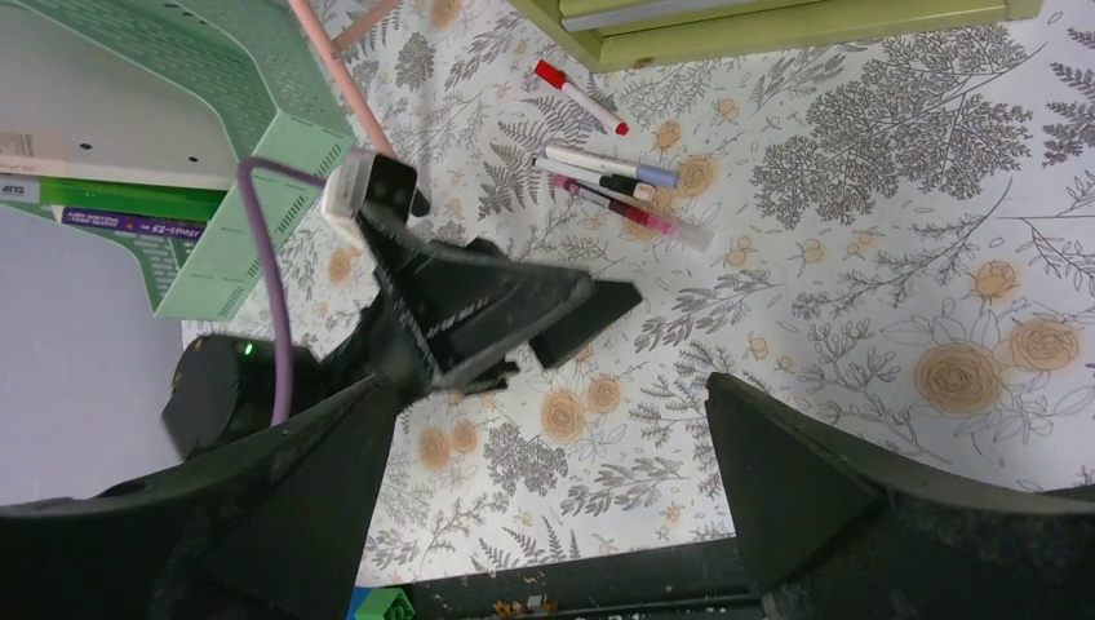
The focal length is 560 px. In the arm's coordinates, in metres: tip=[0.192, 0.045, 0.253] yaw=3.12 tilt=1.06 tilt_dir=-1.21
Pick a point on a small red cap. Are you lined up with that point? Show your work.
Small red cap: at (553, 76)
Spot straight below the gripper: (772, 367)
Gap right in the image ≈ -0.161 m
Gap up in the image ≈ 0.237 m
Image right, in the arm's axes = (cos(yaw), sin(yaw)) = (cos(3.12), sin(3.12)) = (-1.000, 0.022)
Image up, in the arm's axes = (-sin(yaw), cos(yaw)) = (-0.022, -1.000)
Move = gap right × image right + gap up × image up = -0.161 × (-1.000, 0.022) + 0.237 × (-0.022, -1.000) = (0.156, -0.241) m
Target = tip + move = (0.192, 0.045) + (0.156, -0.241) = (0.348, -0.196) m
Length of the move = √(0.156² + (-0.241)²) = 0.287 m
Lined up (within 0.02 m)? 0.287 ≥ 0.02, so no
